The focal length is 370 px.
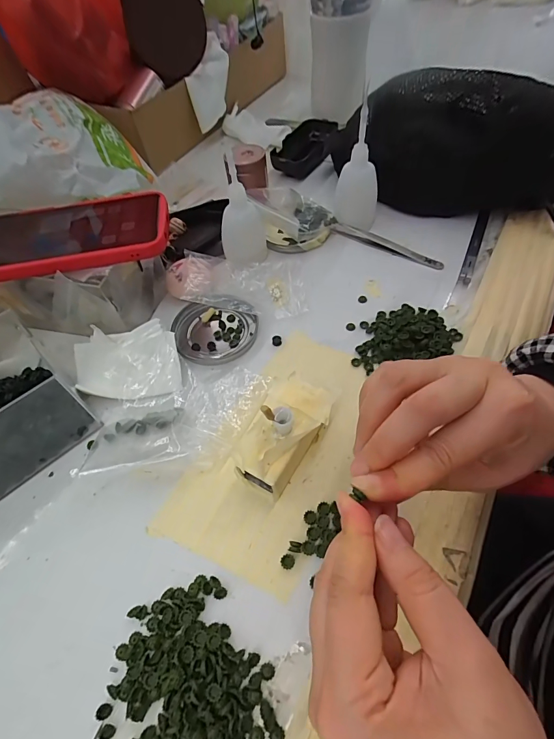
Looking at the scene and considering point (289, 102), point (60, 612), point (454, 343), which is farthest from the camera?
point (289, 102)

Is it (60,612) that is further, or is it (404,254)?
(404,254)

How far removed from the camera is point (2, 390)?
0.916 feet

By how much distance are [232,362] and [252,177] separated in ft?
0.72

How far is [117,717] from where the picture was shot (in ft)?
0.61

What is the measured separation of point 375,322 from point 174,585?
0.26m

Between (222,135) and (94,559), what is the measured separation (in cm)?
58.9

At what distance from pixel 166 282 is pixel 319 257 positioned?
6.24 inches

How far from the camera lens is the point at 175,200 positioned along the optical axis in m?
0.49

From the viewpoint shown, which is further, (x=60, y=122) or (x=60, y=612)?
(x=60, y=122)

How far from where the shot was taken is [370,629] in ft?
0.41

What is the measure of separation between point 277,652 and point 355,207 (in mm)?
395

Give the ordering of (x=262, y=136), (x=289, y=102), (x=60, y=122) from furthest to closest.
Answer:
(x=289, y=102) > (x=262, y=136) > (x=60, y=122)

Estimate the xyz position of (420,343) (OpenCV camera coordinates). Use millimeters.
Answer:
(121, -20, 308)

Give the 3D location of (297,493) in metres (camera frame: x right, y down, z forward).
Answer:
(0.015, 0.088, 0.252)

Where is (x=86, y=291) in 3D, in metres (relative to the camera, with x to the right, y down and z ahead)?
(-0.151, -0.060, 0.301)

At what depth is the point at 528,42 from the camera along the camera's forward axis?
742 mm

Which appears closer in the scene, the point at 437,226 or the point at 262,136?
the point at 437,226

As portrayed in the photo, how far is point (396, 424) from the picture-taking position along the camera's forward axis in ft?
0.54

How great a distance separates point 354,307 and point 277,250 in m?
0.12

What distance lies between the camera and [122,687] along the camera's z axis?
0.19 metres

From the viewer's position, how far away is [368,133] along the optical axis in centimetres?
36.8

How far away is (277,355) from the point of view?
1.076ft
